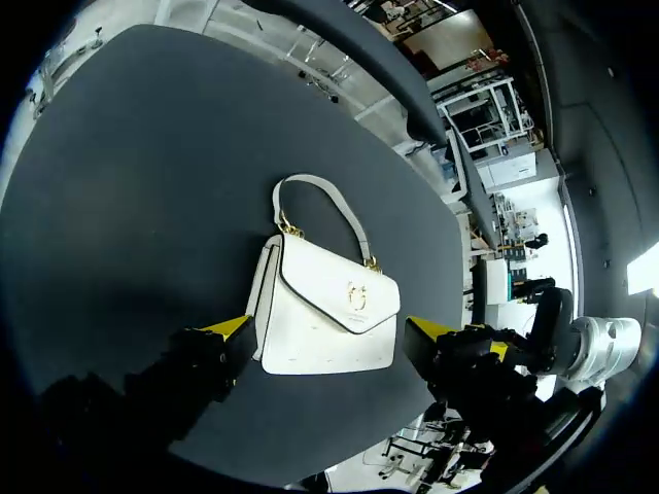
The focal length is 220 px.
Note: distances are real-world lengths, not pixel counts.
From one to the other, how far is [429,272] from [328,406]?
1.323ft

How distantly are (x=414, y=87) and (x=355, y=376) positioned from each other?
4.038ft

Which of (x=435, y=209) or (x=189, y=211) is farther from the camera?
(x=435, y=209)

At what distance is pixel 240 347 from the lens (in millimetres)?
88

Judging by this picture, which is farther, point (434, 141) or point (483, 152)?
point (483, 152)

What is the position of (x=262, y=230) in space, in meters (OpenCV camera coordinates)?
(-0.076, -0.017, 0.240)

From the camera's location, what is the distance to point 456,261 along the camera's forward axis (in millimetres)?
702

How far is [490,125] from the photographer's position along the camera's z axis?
8.130 ft

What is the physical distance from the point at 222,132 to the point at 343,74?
1610mm

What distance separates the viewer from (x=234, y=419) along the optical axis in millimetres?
168

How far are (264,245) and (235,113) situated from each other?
18.2cm

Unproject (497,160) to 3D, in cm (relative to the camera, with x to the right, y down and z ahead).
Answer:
(315.6, -159.4, 294.4)

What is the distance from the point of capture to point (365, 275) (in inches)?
10.35

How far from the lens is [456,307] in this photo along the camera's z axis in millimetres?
656

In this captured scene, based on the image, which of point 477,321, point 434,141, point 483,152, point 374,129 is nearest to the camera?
point 434,141

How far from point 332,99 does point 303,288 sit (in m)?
1.799

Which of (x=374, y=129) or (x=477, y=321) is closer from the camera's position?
(x=477, y=321)

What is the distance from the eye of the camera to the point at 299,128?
0.301 m

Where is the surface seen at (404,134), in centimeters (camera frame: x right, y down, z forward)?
(99.9, -147.9, 252.4)

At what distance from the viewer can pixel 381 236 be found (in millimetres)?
391

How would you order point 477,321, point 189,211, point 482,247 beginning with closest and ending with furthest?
point 189,211, point 477,321, point 482,247

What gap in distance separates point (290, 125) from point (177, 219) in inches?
8.47

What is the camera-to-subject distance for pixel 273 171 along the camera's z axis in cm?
26.0
